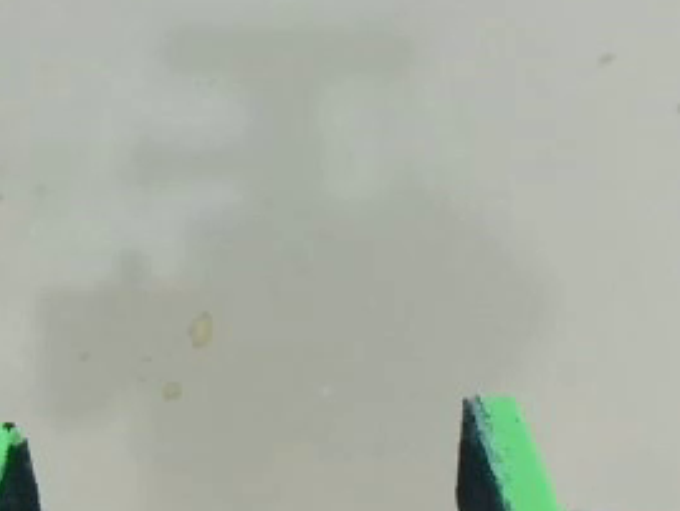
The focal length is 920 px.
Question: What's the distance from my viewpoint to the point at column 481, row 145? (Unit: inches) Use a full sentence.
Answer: The z-distance from the camera to the point at column 481, row 145 is 12.1 in.

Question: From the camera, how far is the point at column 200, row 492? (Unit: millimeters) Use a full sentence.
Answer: In camera coordinates, the point at column 200, row 492 has a depth of 309 mm.

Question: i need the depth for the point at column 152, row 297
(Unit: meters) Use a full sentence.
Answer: Looking through the camera, the point at column 152, row 297 is about 0.294 m away.

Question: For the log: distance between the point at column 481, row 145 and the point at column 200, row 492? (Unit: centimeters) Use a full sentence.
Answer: The direct distance between the point at column 481, row 145 and the point at column 200, row 492 works out to 15.3 cm.

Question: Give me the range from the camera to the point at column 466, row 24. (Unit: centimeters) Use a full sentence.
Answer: The camera is separated from the point at column 466, row 24 by 29.9 cm.

